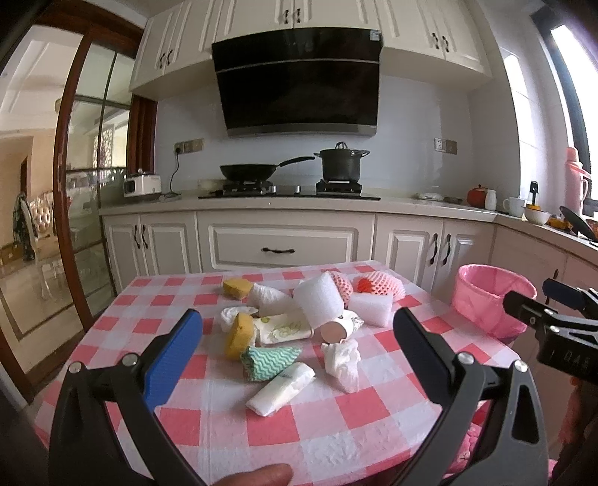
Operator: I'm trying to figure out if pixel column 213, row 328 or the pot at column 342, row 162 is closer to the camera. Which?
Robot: Pixel column 213, row 328
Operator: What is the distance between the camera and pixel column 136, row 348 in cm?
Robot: About 30 centimeters
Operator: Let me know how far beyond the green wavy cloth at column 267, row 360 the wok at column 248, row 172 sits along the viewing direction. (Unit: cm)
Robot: About 79 centimeters
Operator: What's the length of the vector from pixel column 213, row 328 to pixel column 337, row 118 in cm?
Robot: About 121 centimeters
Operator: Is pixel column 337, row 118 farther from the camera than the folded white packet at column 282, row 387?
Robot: Yes
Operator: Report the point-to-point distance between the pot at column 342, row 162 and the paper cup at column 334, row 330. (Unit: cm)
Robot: About 85 centimeters
